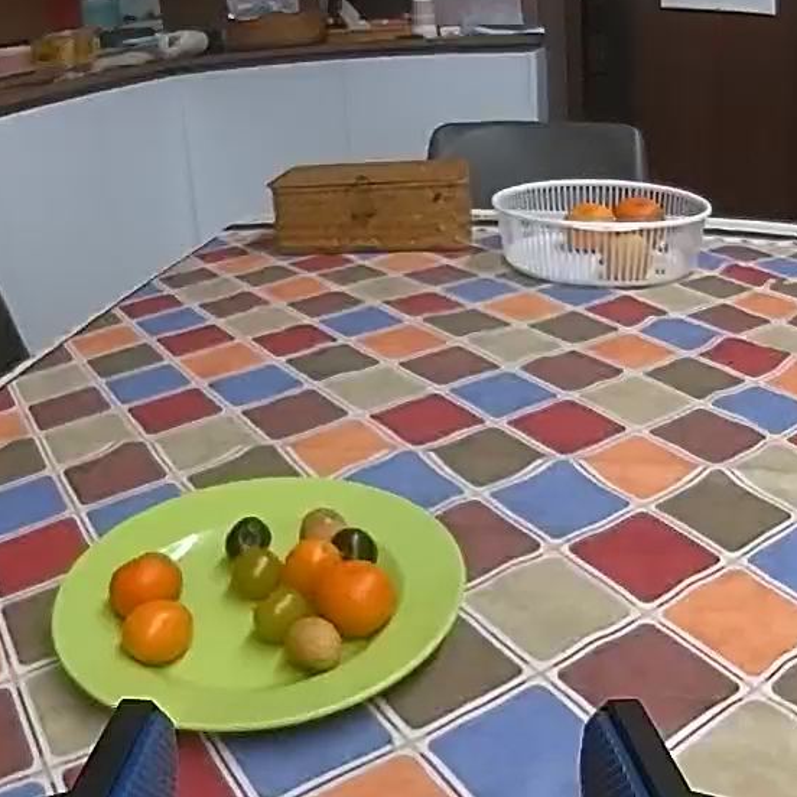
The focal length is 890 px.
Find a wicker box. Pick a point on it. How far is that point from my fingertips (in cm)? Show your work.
Where the fingertips would meet: at (385, 722), depth ≈ 12.9 cm
Wicker box: at (377, 201), depth ≈ 109.3 cm
Ahead = object depth - fingertip depth = 109.3 - 12.9 = 96.4 cm
Right of the fingertips ≈ -0.2 cm
Down from the fingertips ≈ -38.4 cm
Total distance = √(ahead² + right² + down²) = √(96.4² + (-0.2)² + (-38.4)²) = 103.8 cm
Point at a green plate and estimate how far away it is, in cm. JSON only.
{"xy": [233, 683], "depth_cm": 42.0}
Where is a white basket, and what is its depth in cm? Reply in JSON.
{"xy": [634, 253], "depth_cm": 91.1}
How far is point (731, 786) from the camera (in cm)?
34.3
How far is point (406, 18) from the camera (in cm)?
205.7
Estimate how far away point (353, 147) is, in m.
2.093
